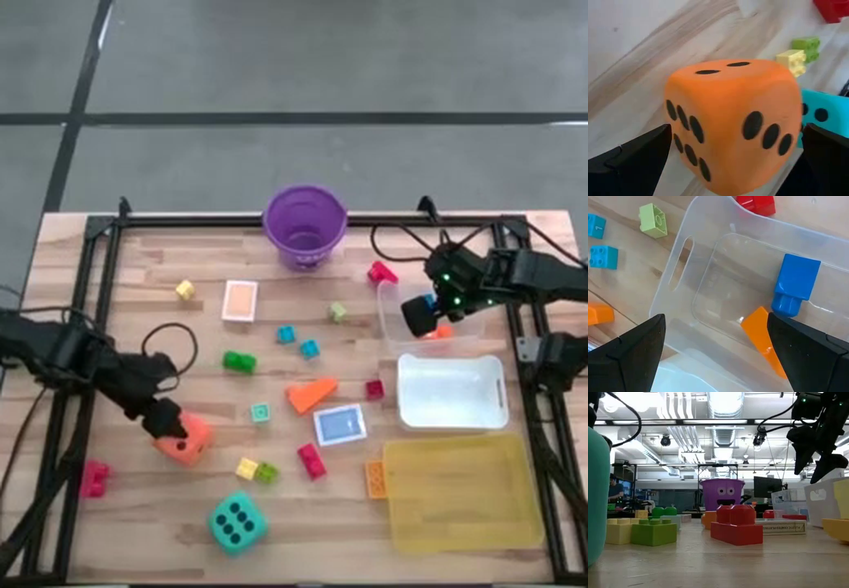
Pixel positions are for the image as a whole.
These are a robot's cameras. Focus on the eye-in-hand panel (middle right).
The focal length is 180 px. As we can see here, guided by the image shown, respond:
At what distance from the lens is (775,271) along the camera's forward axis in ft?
0.695

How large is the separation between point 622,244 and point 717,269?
15.4cm

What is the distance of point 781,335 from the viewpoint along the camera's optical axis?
0.309 ft

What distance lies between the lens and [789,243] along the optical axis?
0.208 m

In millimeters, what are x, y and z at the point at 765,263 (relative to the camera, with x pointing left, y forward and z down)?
(-55, 214, -36)

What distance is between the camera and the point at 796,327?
0.086m

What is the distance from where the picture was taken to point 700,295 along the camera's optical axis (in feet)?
0.758

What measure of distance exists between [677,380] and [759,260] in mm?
157

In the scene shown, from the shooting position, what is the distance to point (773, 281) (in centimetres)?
21.2

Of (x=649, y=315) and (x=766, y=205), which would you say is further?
(x=649, y=315)

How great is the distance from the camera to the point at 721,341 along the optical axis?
0.225m

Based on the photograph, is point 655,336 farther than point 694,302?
No

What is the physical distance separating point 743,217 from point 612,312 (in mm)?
231

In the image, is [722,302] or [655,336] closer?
[655,336]

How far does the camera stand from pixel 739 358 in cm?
22.1

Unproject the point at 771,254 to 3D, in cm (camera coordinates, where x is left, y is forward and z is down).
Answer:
(-6.1, 21.3, -4.5)

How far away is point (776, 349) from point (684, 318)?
156 millimetres
